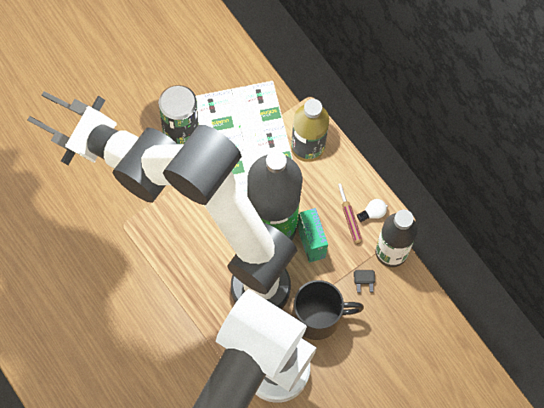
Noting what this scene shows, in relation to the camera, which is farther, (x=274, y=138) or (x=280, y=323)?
(x=274, y=138)

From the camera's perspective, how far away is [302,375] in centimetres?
203.8

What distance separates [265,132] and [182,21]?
0.280 meters

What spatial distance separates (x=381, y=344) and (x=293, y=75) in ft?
3.750

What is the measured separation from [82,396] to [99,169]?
0.409 m

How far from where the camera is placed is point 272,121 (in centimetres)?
221.8

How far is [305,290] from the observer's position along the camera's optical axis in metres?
2.074

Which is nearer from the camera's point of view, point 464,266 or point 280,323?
point 280,323

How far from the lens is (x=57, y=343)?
208.2 cm

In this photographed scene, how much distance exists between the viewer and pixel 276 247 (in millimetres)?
1926

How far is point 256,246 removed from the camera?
1880 millimetres

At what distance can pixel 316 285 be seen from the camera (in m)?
2.066

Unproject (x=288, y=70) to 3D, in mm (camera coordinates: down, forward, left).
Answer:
(-337, 3086, -42)

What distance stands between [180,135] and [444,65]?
0.624 metres

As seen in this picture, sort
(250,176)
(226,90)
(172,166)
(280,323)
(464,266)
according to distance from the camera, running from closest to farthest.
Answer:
(280,323) → (172,166) → (250,176) → (226,90) → (464,266)

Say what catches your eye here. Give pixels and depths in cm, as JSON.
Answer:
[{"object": "can", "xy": [178, 113], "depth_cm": 210.2}, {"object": "charger", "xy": [364, 279], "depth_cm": 212.1}]

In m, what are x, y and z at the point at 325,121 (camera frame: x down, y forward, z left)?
(-0.141, 2.092, -0.091)

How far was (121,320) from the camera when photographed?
2.099 m
